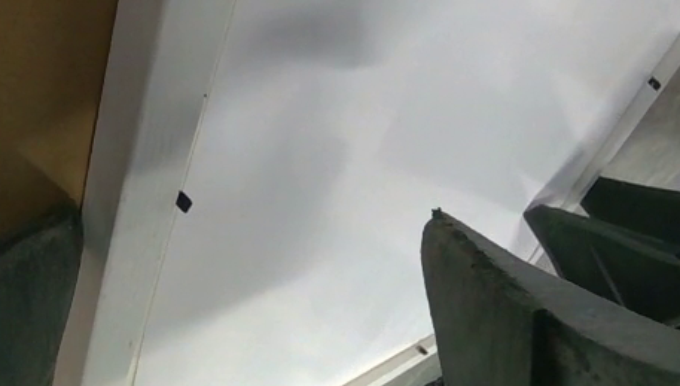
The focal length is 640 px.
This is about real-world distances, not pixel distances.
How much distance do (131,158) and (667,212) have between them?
35.4 cm

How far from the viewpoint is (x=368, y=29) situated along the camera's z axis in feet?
0.555

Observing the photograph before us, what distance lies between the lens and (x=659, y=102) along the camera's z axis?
457mm

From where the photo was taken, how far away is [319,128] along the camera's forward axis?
0.183 metres

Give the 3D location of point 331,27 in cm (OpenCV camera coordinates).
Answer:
(-0.2, -4.1, 15.9)

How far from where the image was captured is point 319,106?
176 millimetres

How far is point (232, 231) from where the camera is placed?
187mm

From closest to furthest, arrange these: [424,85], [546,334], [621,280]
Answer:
[546,334] < [424,85] < [621,280]

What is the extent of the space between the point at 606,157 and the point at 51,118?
355 millimetres

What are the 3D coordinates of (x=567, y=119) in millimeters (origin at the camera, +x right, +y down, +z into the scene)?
(111, -36, 327)

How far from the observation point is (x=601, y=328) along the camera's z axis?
85 mm

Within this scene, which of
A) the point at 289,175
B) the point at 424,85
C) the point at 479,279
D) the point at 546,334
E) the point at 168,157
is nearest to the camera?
the point at 546,334

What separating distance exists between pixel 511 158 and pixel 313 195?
0.136 m

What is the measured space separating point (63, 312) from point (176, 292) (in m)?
0.054

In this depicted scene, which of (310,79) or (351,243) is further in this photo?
(351,243)

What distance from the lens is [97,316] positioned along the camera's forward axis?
157 mm

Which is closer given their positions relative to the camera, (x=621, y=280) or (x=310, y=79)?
(x=310, y=79)

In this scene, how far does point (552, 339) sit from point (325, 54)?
10.0 centimetres

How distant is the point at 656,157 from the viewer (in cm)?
57.9

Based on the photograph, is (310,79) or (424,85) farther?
(424,85)

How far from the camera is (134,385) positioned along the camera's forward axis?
201 mm

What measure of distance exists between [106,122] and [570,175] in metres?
0.319

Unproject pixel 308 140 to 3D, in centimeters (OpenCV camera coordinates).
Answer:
(-0.9, -1.5, 18.4)
